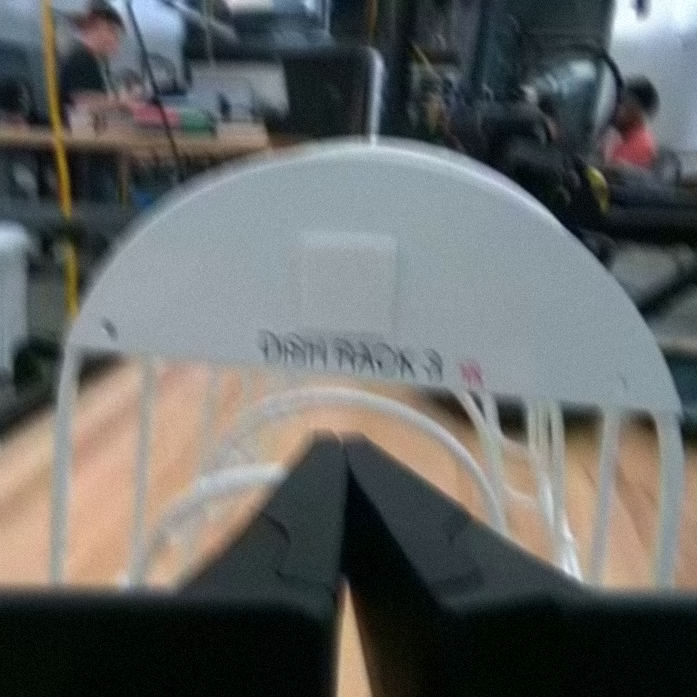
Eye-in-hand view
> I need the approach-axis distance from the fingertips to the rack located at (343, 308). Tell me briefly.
Approximately 40 mm.
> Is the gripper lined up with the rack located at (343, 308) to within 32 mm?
Yes
